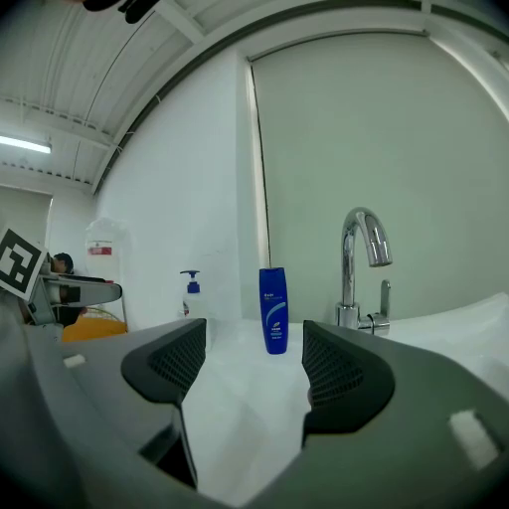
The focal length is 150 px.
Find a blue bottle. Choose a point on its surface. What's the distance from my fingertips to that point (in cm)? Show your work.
Where the fingertips would meet: at (245, 320), depth ≈ 10.7 cm
Blue bottle: at (273, 311), depth ≈ 27.6 cm
Ahead = object depth - fingertip depth = 27.6 - 10.7 = 16.9 cm
Right of the fingertips ≈ 4.3 cm
Down from the fingertips ≈ 6.6 cm
Distance = √(ahead² + right² + down²) = √(16.9² + 4.3² + 6.6²) = 18.6 cm
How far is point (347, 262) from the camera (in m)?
0.230
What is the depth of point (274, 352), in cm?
27.3
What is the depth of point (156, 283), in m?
0.614
